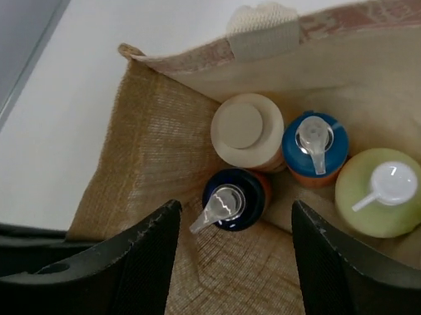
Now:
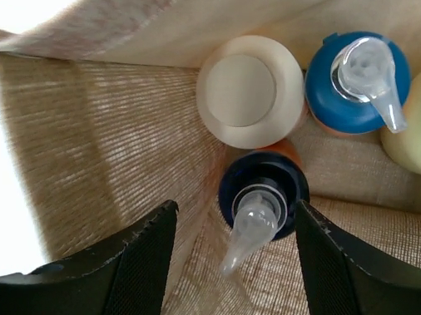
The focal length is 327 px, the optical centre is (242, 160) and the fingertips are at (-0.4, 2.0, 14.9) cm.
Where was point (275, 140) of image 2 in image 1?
[252, 165]
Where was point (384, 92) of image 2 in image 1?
[318, 150]
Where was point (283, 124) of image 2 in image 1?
[260, 157]
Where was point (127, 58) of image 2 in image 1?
[183, 81]
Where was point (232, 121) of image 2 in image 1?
[228, 143]
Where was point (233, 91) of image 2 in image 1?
[236, 124]
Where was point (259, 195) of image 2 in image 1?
[231, 191]
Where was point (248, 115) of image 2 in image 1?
[239, 142]
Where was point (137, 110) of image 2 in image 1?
[174, 110]
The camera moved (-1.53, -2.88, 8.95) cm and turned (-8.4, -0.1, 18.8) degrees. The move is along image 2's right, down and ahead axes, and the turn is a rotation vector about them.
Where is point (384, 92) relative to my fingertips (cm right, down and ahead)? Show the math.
Same point in image 1: (318, 150)
Lens distortion: small
Without the rotation = (318, 150) rotated by (8.4, 0.1, -18.8) degrees = (305, 78)
Parallax in x = 305 − 384 = -79 px
Pixels from centre = 305 − 242 = 63 px
Depth = (focal length × move right − pixels from centre × move ahead) ÷ parallax = (327 × (-1.53) − 63 × 8.95) ÷ (-79) = (-500.31 − 563.85) ÷ (-79) = -1064.16 ÷ (-79) = 13.5 cm
Right of the camera = (x − centre x) × depth ÷ focal length = (384 − 242) × 13.5 ÷ 327 = 5.9 cm
Down from the camera = (y − centre y) × depth ÷ focal length = (92 − 160) × 13.5 ÷ 327 = -2.8 cm
From the fingertips = (right, down, depth) − fingertips = (5.9, -2.8, 13.5) − (-0.4, 2.0, 14.9) = (6.3, -4.8, -1.4) cm
Would the fingertips close on that exact spot? no
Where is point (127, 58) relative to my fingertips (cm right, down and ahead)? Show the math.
Same point in image 1: (183, 81)
Lens distortion: small
Without the rotation = (183, 81) rotated by (8.4, 0.1, -18.8) degrees = (150, 54)
Parallax in x = 150 − 127 = 23 px
Pixels from centre = 150 − 242 = -92 px
Depth = (focal length × move right − pixels from centre × move ahead) ÷ parallax = (327 × (-1.53) − (-92) × 8.95) ÷ 23 = (-500.31 − (-823.4)) ÷ 23 = 323.09 ÷ 23 = 14.0 cm
Right of the camera = (x − centre x) × depth ÷ focal length = (127 − 242) × 14.0 ÷ 327 = -4.9 cm
Down from the camera = (y − centre y) × depth ÷ focal length = (58 − 160) × 14.0 ÷ 327 = -4.4 cm
From the fingertips = (right, down, depth) − fingertips = (-4.9, -4.4, 14.0) − (-0.4, 2.0, 14.9) = (-4.5, -6.4, -0.9) cm
Would the fingertips close on that exact spot? no
